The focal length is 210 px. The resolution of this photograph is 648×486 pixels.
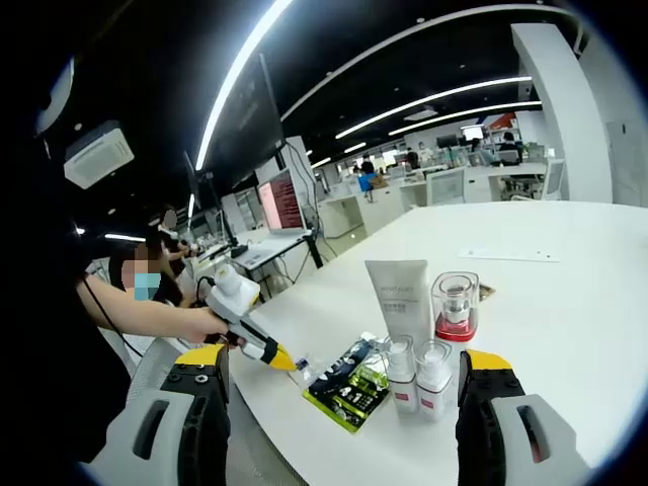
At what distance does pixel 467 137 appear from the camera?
12.346 ft

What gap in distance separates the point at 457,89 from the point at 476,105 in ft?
3.963

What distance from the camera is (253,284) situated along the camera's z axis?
1.081 ft

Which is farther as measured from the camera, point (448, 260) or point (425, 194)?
point (425, 194)

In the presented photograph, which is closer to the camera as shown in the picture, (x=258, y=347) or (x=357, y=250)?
(x=258, y=347)

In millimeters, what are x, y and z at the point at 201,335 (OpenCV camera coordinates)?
(-219, 135, 278)

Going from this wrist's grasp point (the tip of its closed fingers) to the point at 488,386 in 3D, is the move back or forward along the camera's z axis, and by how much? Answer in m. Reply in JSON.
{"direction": "back", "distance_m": 0.074}

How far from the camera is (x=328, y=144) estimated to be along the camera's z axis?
16.633ft

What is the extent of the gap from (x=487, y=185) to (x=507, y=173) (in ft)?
0.979

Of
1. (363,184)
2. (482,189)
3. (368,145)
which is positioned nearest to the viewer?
(482,189)

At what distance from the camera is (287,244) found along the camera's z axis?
0.740 meters

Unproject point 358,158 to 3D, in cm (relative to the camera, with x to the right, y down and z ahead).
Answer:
(57.7, -245.9, 519.0)

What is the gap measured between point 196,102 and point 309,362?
10.602 feet

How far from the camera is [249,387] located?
310 mm

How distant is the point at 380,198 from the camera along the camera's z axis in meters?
2.818

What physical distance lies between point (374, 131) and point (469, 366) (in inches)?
234.40

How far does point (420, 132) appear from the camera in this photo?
15.878 feet

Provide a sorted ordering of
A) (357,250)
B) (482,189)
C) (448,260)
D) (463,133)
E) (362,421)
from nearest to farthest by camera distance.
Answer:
1. (362,421)
2. (448,260)
3. (357,250)
4. (482,189)
5. (463,133)

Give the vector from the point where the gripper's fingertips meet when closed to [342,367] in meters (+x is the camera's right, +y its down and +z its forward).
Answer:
(-0.002, 0.128, 0.179)

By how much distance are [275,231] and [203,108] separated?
8.953 ft

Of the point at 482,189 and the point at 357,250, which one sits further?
the point at 482,189

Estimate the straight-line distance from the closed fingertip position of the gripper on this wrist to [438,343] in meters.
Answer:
0.085

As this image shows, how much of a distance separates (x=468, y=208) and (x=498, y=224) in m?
0.311

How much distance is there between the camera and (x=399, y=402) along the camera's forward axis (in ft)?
0.616

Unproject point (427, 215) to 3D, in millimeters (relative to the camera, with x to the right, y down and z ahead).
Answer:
(450, -185, 982)

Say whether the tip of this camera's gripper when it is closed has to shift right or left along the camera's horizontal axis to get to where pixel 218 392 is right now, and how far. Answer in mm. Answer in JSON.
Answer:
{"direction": "left", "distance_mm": 62}

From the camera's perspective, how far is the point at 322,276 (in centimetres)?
69.4
